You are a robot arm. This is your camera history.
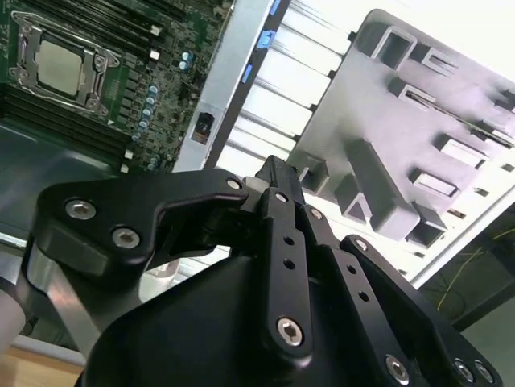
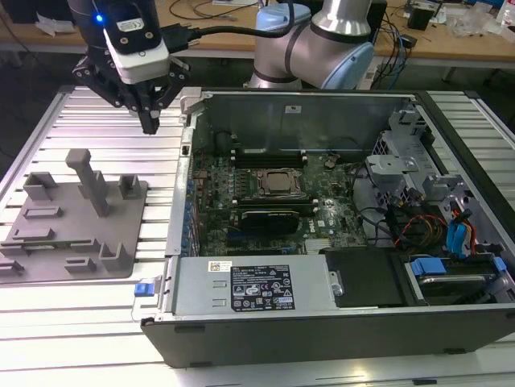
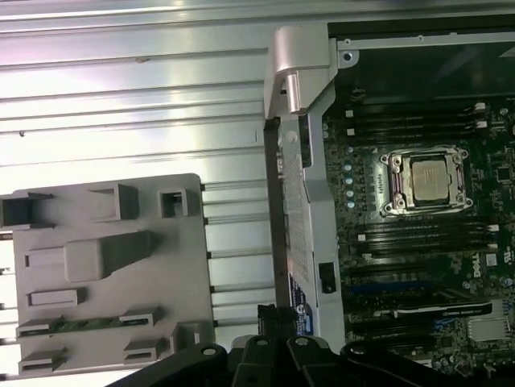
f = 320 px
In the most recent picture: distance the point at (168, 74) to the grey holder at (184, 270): 9.1 in
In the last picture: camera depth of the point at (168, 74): 14.9 in
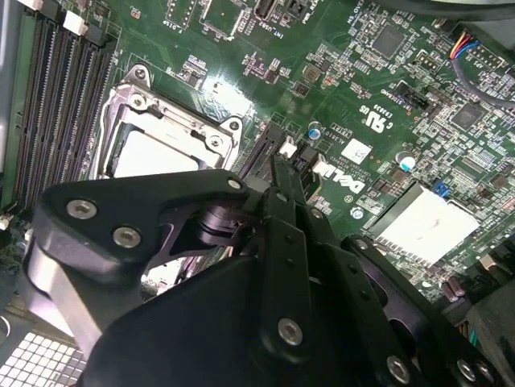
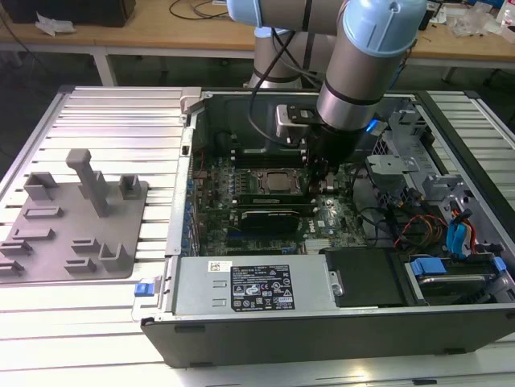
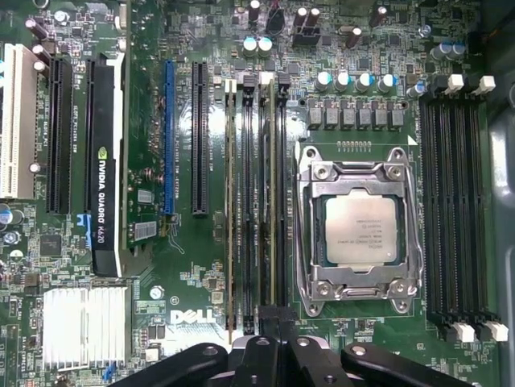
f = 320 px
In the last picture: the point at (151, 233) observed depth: 6.1 in
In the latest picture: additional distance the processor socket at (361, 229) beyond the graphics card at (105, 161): 2.7 in
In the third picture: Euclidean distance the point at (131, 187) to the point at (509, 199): 17.0 in
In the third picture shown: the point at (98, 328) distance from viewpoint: 13.5 in
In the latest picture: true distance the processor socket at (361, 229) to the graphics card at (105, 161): 5.6 in
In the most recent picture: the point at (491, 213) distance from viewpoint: 8.0 in
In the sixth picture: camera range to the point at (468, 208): 7.9 in
